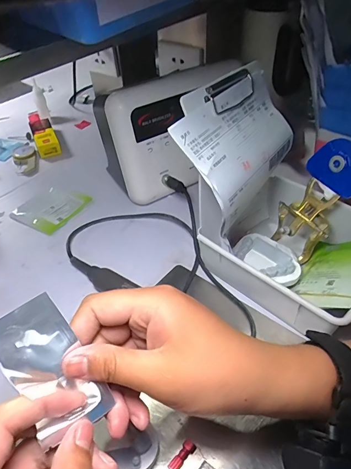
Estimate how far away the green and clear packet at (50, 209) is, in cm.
52.2
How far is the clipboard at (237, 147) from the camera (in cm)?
34.6
